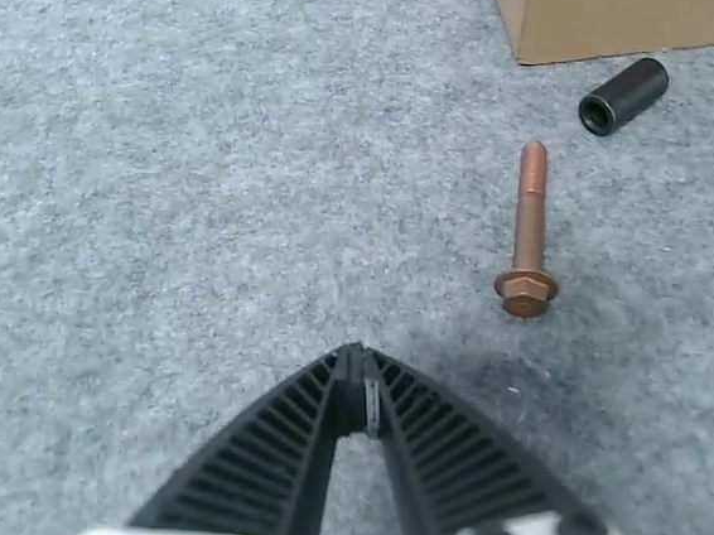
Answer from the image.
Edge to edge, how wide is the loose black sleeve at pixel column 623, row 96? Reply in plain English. Width-wise, the loose black sleeve at pixel column 623, row 96 comes in at 18 mm.
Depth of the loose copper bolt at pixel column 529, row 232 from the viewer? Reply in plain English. The loose copper bolt at pixel column 529, row 232 has a depth from the camera of 201 mm.
